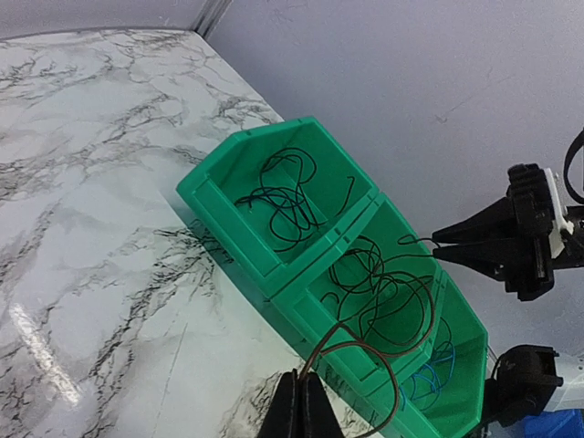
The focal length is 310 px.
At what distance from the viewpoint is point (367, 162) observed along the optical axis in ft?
1.59

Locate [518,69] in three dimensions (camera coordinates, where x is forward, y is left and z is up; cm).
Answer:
(32.0, -31.3, 22.0)

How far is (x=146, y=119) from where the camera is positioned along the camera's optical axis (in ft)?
0.97

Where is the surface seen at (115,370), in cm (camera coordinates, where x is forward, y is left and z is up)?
(16.2, 11.9, -9.4)

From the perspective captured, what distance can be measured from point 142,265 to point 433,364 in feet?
1.17

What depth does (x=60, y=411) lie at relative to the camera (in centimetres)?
12.4

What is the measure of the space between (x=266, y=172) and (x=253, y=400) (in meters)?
0.24

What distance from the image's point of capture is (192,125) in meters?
0.34

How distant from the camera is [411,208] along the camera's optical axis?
0.48 meters

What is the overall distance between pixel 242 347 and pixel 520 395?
0.31 meters

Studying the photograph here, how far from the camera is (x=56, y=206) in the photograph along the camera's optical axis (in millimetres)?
189

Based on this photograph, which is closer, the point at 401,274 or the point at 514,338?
the point at 401,274

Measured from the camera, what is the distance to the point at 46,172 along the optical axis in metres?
0.19

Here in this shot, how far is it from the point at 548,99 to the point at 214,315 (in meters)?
0.50

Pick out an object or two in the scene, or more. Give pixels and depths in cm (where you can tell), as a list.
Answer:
- dark cable [315,357]
- green bin [229,205]: 24.2 cm

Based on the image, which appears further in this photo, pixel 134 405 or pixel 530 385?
pixel 530 385

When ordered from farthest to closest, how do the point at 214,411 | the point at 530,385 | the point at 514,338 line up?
the point at 514,338 > the point at 530,385 > the point at 214,411

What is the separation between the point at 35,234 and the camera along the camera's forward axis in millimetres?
168
